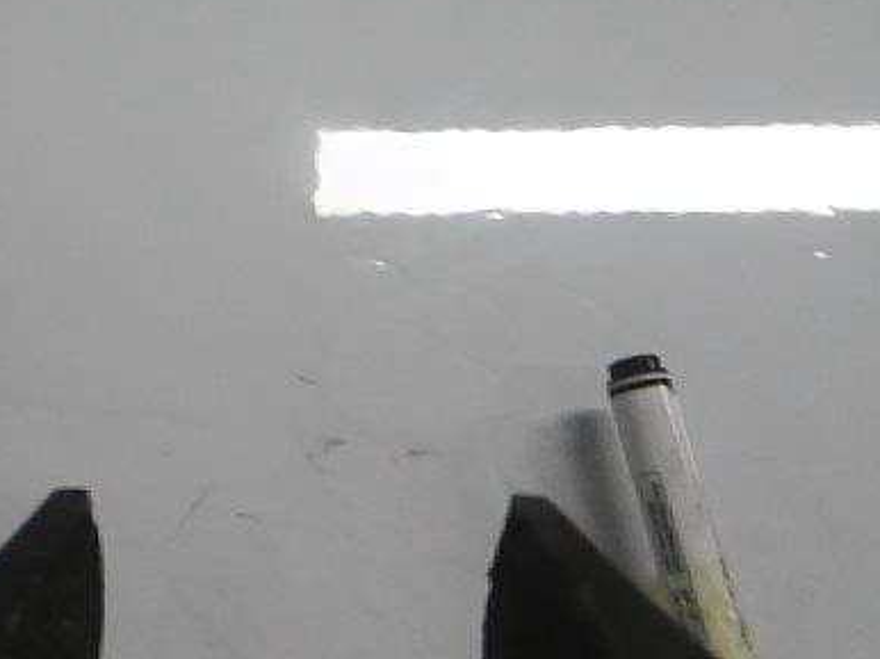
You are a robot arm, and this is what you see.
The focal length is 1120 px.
Q: Next target the marker at (696, 591): what gripper-frame move gets the fingertips there (inches)? No need to be exact.
A: 4in to the right; 4in down; 5in forward
